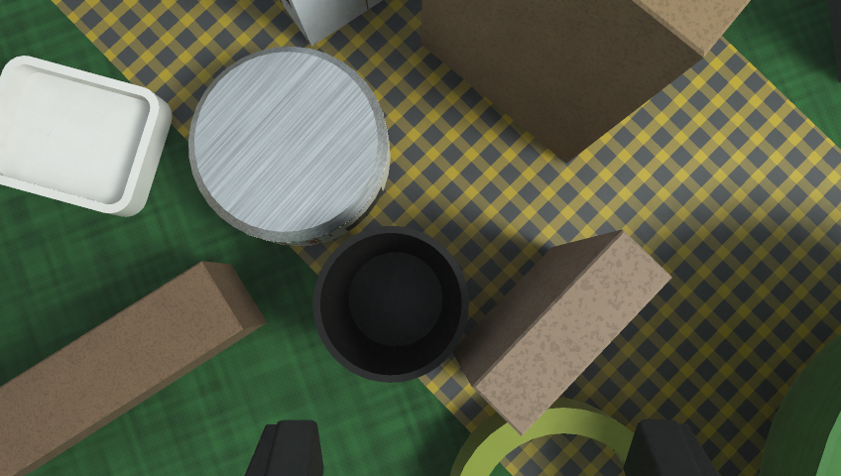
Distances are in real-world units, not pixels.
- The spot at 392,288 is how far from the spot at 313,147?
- about 7 cm
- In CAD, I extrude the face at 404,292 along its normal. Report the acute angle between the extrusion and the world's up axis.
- about 0 degrees
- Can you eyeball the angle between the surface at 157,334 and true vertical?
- about 90 degrees
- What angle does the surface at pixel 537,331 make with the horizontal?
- about 1 degree
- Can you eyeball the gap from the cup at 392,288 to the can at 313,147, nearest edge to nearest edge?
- about 1 cm
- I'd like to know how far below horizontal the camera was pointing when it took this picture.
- about 86 degrees
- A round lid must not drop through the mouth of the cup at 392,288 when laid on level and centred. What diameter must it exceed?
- about 5 cm
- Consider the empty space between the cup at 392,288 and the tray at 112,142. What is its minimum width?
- about 10 cm
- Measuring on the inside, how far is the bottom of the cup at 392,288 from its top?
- about 6 cm
